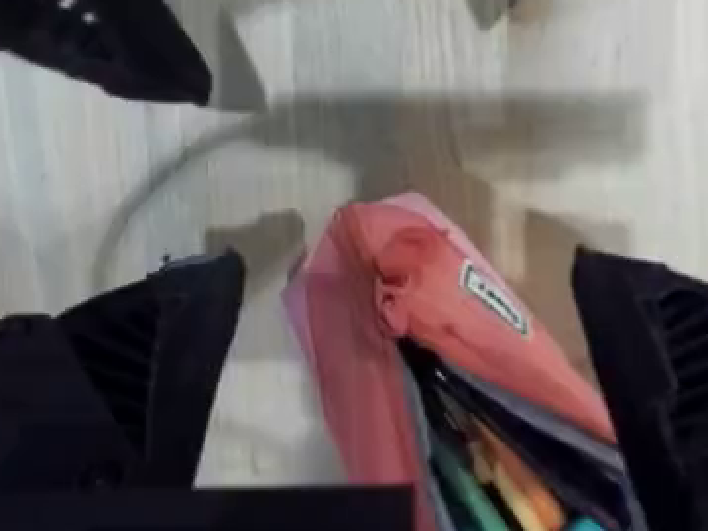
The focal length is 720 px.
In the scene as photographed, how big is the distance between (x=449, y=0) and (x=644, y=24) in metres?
0.083

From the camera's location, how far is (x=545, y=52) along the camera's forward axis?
296 mm

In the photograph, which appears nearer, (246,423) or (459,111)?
(459,111)

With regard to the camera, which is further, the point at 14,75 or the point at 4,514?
the point at 14,75

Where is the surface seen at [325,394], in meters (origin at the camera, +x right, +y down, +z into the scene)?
(-0.011, 0.051, 0.291)

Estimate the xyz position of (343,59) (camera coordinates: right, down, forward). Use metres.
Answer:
(-0.004, -0.087, 0.301)

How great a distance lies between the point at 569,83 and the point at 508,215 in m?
0.062

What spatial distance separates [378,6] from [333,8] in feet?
0.062

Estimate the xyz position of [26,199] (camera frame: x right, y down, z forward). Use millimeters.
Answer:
(-141, -29, 321)

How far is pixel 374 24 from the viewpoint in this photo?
11.70 inches

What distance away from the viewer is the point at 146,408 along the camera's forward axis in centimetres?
14.7

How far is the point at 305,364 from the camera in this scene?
1.088ft

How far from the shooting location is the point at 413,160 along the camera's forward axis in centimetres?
30.9

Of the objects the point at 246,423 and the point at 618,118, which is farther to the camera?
the point at 246,423

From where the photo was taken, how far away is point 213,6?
29.9cm

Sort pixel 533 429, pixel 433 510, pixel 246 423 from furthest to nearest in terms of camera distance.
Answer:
1. pixel 246 423
2. pixel 533 429
3. pixel 433 510

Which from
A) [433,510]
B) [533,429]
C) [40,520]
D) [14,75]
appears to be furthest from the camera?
[14,75]

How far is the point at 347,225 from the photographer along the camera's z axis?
0.268 m

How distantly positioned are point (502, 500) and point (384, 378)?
0.362 feet

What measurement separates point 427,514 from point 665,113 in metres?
0.192

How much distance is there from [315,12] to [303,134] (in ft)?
0.168

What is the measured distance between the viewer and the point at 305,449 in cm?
34.1

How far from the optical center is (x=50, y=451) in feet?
0.429
